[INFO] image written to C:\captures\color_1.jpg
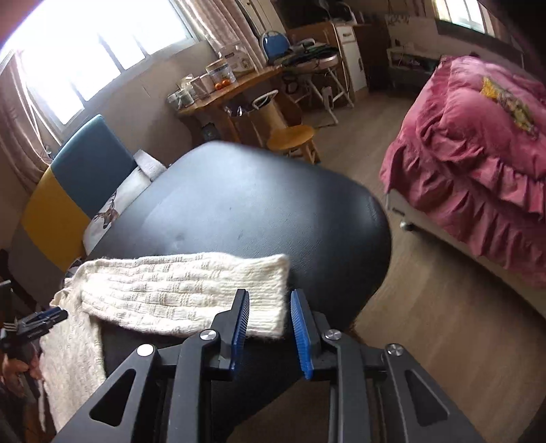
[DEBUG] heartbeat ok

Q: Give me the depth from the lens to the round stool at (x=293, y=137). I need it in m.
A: Roughly 0.958 m from the viewpoint.
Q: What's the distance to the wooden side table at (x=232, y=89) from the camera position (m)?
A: The depth is 0.773 m.
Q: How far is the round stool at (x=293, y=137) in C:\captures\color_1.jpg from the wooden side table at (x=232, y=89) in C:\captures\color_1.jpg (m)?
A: 0.387 m or so.
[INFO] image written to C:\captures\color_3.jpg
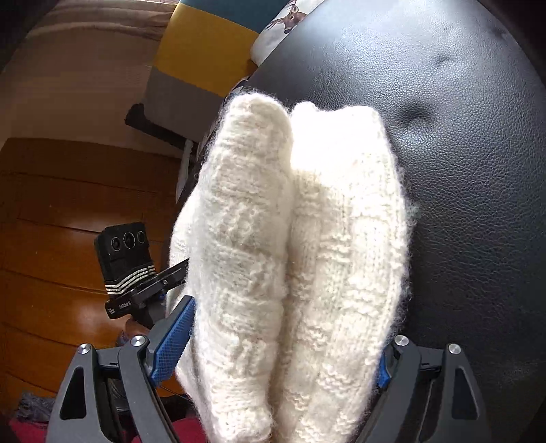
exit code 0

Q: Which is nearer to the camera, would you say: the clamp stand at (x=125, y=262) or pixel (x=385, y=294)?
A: Pixel (x=385, y=294) is closer.
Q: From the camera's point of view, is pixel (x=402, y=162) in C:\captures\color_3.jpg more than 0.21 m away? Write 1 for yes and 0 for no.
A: 0
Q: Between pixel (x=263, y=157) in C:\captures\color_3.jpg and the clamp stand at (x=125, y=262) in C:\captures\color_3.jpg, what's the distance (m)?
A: Around 0.229 m.
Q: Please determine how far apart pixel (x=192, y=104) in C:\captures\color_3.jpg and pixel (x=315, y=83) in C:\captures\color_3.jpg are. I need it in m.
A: Looks like 0.964 m.
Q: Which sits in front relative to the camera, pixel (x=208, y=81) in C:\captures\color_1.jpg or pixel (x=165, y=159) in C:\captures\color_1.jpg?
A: That's pixel (x=208, y=81) in C:\captures\color_1.jpg.
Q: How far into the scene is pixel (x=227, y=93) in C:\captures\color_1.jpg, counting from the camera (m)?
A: 0.757 m or so.
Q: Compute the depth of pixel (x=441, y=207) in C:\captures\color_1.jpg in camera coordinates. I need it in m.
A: Around 0.396 m.
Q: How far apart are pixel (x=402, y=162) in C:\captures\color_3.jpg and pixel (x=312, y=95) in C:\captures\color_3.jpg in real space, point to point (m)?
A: About 0.130 m.
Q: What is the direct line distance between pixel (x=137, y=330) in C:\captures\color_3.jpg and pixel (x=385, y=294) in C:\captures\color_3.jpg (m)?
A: My estimate is 0.222 m.
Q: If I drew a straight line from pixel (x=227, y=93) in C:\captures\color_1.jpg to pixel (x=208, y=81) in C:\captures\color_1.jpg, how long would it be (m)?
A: approx 0.252 m
